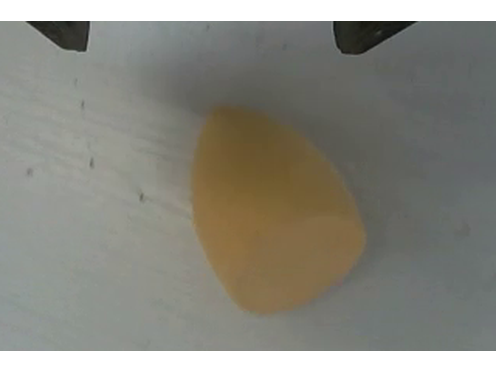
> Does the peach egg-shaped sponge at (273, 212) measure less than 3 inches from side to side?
Yes
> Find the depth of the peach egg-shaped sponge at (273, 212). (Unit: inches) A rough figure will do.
Roughly 6 inches
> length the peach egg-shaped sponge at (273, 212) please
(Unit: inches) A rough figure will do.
Roughly 2 inches
